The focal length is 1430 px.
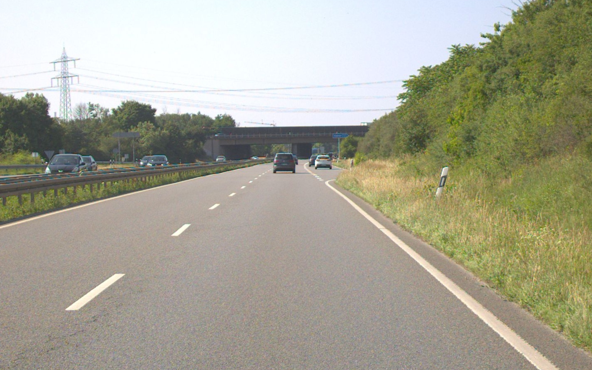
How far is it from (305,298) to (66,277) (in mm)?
3531

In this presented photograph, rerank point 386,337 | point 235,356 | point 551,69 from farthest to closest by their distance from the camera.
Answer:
1. point 551,69
2. point 386,337
3. point 235,356

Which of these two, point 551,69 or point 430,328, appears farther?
point 551,69

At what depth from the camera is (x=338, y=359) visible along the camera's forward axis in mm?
10390

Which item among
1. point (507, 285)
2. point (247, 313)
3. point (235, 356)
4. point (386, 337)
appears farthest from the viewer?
point (507, 285)

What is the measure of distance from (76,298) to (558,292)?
190 inches

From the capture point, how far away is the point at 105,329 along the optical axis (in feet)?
39.4

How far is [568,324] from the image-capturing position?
11934 mm

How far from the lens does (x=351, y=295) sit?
585 inches

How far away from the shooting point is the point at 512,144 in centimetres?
4243

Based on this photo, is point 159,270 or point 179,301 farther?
point 159,270

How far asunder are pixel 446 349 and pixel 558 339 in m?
1.10

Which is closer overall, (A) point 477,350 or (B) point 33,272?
(A) point 477,350

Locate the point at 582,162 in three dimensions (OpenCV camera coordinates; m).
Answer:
(6.58, -0.52, 32.85)

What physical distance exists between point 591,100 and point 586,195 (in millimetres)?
6263

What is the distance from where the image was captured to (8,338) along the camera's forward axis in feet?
37.4

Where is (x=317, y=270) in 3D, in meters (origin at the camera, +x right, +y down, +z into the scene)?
(0.27, 1.05, 17.89)

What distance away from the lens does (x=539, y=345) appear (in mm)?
11125

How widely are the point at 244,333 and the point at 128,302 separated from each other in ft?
8.40

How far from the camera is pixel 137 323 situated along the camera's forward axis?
1223 cm

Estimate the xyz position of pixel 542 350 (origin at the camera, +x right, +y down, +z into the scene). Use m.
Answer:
(1.85, 1.24, 10.74)

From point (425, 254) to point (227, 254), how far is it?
9.37 feet

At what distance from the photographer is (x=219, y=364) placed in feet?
33.0
